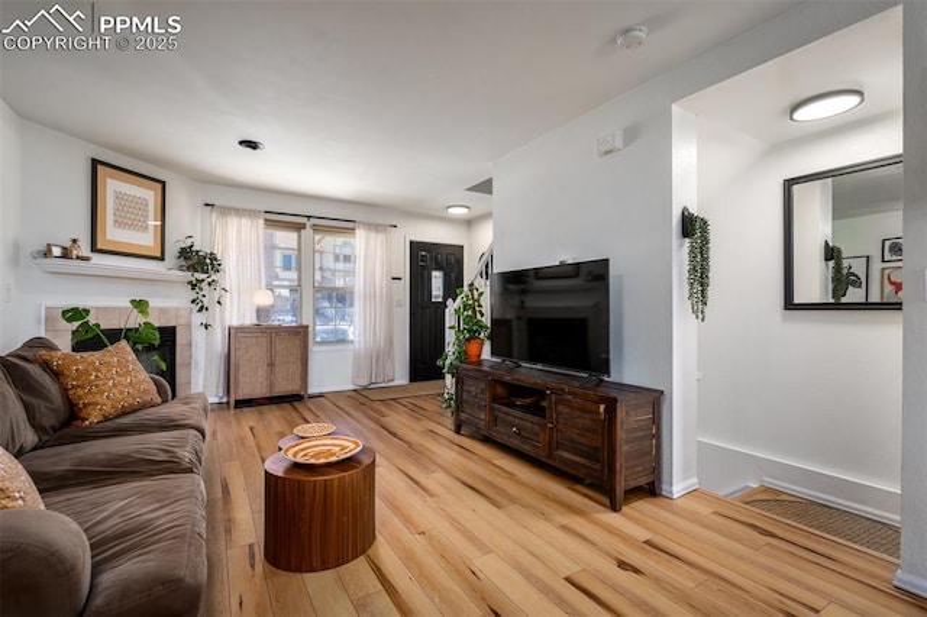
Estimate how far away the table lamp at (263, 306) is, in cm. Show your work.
Opposite edges: (263, 288), (263, 324)
Physical span ≈ 40.5 cm
Apparent span = 324 - 288 = 36 px
Focal length ≈ 410 px
Depth = focal length · physical span / apparent span = 410 · 40.5 / 36 = 461.2 cm
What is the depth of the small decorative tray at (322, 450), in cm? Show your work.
Opposite edges: (280, 453), (363, 445)
Physical span ≈ 39.3 cm
Apparent span = √((363 - 280)² + (453 - 445)²) = 83 px
Depth = focal length · physical span / apparent span = 410 · 39.3 / 83 = 194.1 cm
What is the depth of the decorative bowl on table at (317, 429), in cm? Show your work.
Opposite edges: (292, 432), (336, 427)
Physical span ≈ 22.8 cm
Apparent span = √((336 - 292)² + (432 - 427)²) = 44 px
Depth = focal length · physical span / apparent span = 410 · 22.8 / 44 = 212.5 cm
